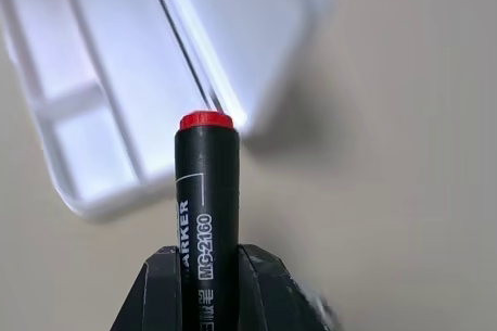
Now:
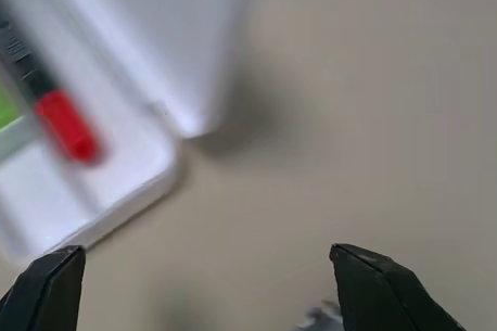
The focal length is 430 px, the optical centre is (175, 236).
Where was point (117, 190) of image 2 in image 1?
[165, 163]
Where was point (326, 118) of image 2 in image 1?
[366, 139]
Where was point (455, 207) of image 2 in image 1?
[464, 244]
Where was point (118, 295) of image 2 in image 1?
[145, 253]
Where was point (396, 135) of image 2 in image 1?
[427, 167]
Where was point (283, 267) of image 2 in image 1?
[294, 261]
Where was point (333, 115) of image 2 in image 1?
[373, 137]
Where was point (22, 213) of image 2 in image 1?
[80, 165]
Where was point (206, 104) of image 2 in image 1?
[257, 104]
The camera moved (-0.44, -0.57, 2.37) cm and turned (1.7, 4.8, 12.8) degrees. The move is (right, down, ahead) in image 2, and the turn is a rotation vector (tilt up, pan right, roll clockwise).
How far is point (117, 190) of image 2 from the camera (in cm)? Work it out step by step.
In image 1: (165, 163)
Lens distortion: small
Without the rotation = (165, 163) rotated by (-1.7, -4.8, -12.8) degrees = (115, 184)
Shift in y = 184 - 190 = -6 px, too small to triangulate
Estimated depth ~ 18.4 cm
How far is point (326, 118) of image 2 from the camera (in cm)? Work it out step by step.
In image 1: (366, 139)
Lens distortion: small
Without the rotation = (366, 139) rotated by (-1.7, -4.8, -12.8) degrees = (300, 121)
Shift in x = 300 - 326 = -26 px
Pixels from centre = 300 - 175 = 125 px
Depth = (focal length * move right - pixels from centre * move ahead) / shift = (430 * (-0.44) - 125 * 2.37) / (-26) = (-189.2 - 296.25) / (-26) = -485.45 / (-26) = 18.7 cm
